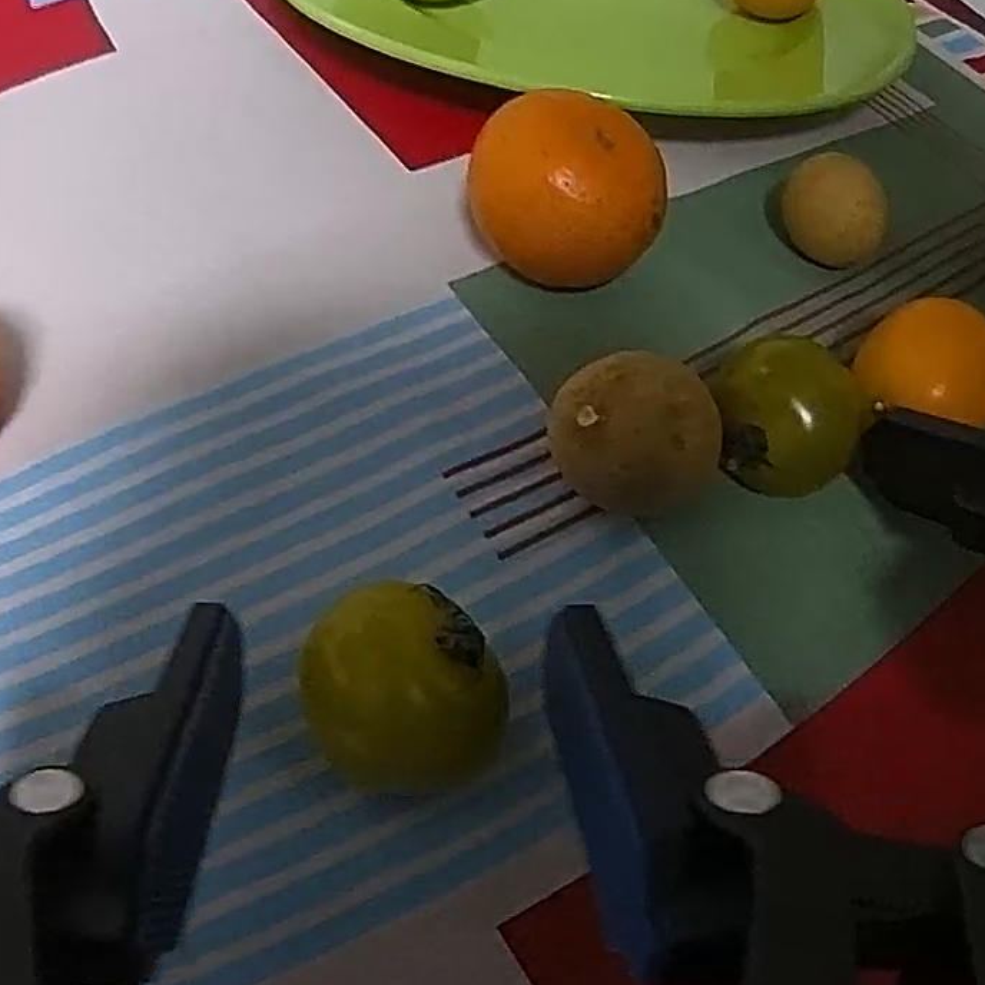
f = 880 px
Query: Is the orange seen at (564, 182) farther from the camera or closer to it than the green plate seen at (604, 2)?
Result: closer
Query: Is the width of the orange seen at (564, 182) shorter than 7 cm?
Result: yep
